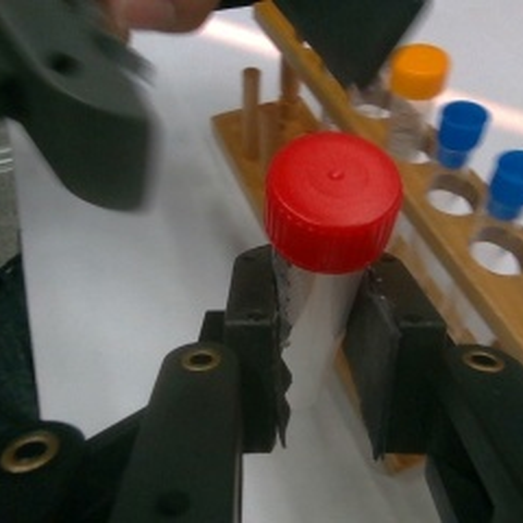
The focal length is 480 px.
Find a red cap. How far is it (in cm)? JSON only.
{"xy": [334, 201], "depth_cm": 5.8}
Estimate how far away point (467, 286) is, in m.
0.168
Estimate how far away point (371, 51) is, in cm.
9.4
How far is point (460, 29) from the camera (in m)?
0.423
